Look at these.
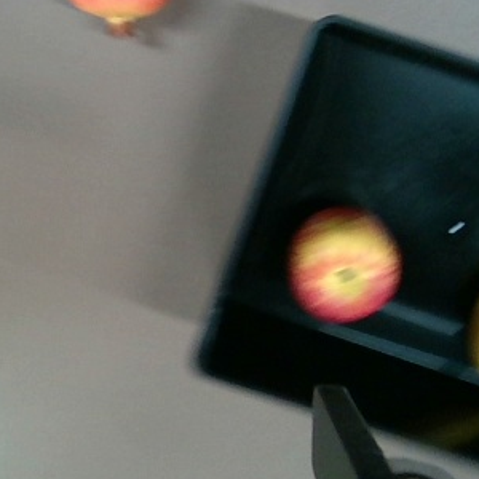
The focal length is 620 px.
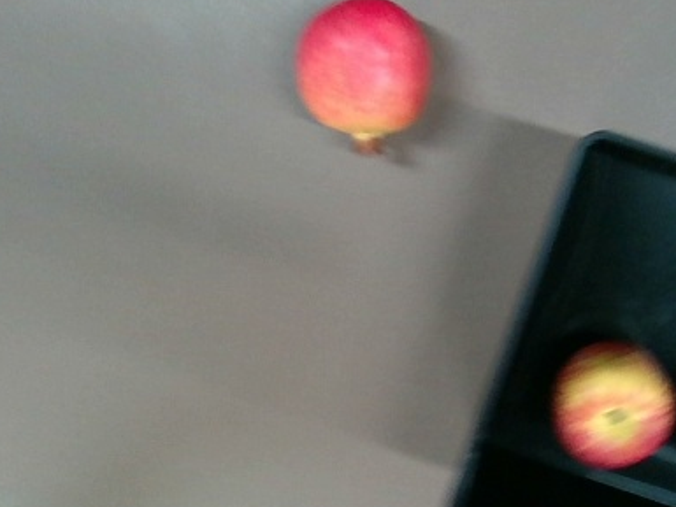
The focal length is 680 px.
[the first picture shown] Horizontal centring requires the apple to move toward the left.
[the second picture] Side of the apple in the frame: right.
